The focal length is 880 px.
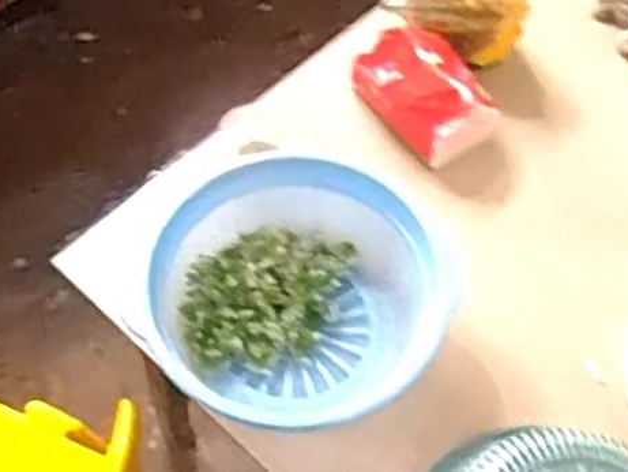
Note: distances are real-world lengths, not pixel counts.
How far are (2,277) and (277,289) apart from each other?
2.605ft

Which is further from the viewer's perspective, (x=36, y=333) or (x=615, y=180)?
(x=36, y=333)

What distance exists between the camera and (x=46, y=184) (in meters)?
1.686

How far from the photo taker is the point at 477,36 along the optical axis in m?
0.948

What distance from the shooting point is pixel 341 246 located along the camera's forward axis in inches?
34.21

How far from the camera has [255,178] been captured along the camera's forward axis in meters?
0.839

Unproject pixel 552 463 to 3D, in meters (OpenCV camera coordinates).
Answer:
(0.184, 0.175, 0.684)

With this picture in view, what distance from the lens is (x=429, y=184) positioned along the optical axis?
0.930 metres

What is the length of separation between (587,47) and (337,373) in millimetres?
513

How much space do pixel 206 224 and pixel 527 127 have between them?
0.380m

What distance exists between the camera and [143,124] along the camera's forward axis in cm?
179.0

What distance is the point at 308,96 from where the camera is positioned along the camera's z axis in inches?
38.58

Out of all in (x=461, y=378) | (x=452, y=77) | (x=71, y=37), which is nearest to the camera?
(x=461, y=378)

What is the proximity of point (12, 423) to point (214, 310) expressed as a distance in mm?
409

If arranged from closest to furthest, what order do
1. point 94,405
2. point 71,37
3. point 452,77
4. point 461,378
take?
point 461,378, point 452,77, point 94,405, point 71,37

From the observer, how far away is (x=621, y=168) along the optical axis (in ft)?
3.142

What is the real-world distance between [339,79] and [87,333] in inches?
26.68

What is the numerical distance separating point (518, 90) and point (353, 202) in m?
0.282

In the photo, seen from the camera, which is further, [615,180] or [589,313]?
[615,180]

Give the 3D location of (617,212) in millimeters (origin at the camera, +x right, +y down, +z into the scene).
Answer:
(318, -25, 929)

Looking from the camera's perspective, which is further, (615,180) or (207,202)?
(615,180)

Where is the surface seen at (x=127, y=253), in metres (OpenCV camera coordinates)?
(-0.193, 0.018, 0.910)

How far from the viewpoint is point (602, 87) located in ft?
3.331
